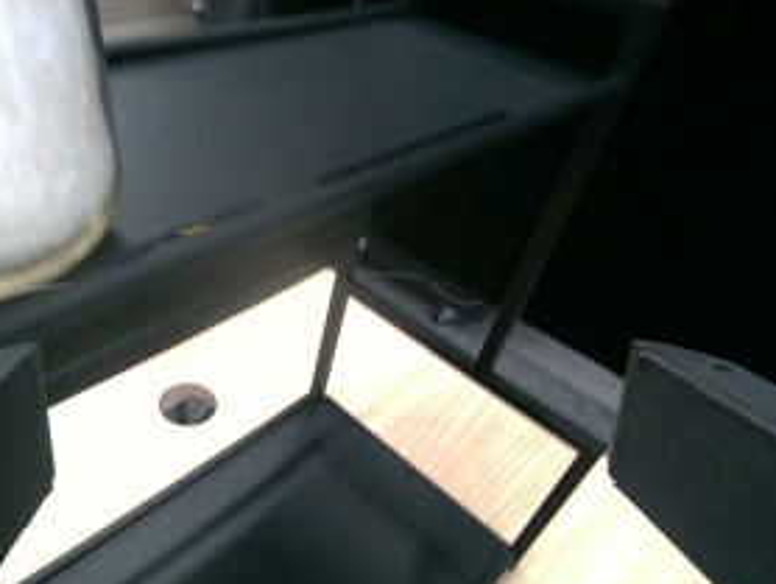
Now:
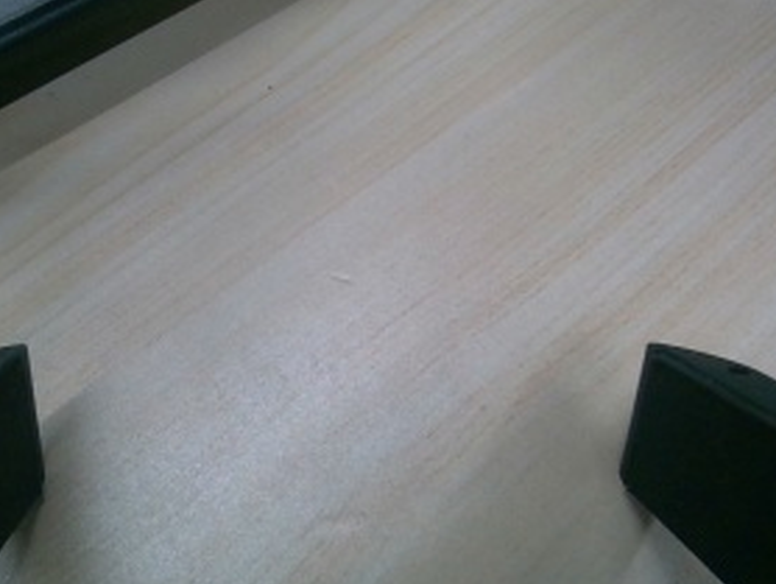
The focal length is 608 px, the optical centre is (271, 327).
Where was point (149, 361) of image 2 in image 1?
out of view
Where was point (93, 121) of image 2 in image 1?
out of view
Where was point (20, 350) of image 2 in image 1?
on the gripper
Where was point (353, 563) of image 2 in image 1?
out of view
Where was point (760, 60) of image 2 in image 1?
out of view
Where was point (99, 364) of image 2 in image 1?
out of view
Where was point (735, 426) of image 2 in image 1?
on the gripper
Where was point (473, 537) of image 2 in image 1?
out of view
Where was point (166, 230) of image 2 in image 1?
out of view
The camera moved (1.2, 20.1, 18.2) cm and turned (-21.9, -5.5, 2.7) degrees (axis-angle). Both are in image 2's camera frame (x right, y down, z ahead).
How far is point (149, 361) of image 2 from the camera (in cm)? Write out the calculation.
Same point in image 1: out of view, so can't triangulate
Depth ≈ 14.3 cm
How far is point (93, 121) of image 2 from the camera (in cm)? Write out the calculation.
Same point in image 1: out of view, so can't triangulate
Depth ≈ 17.6 cm
